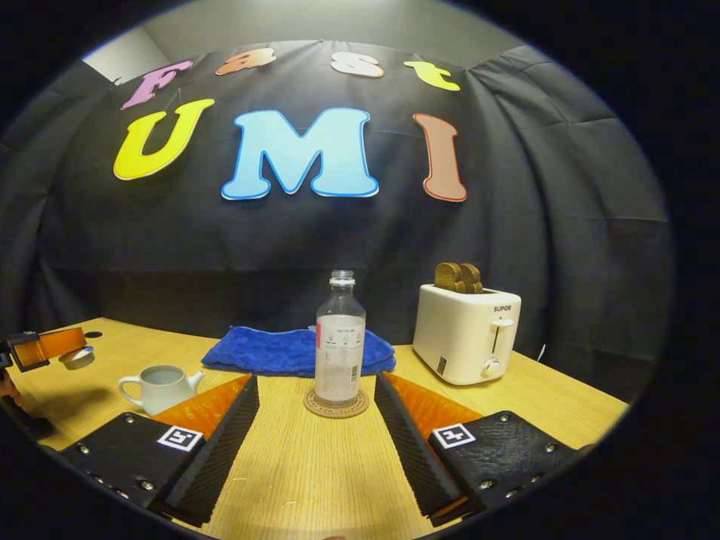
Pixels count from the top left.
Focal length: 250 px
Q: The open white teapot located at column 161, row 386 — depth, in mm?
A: Roughly 145 millimeters.
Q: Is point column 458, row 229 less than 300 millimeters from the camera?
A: No.
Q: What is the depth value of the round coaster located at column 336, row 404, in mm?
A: Roughly 248 millimeters.
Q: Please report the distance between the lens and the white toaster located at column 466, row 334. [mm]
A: Roughly 299 millimeters.
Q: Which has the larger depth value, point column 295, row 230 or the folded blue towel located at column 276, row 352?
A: Point column 295, row 230.
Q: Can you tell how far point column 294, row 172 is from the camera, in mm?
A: Roughly 465 millimeters.
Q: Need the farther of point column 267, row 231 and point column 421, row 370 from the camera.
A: Point column 267, row 231.
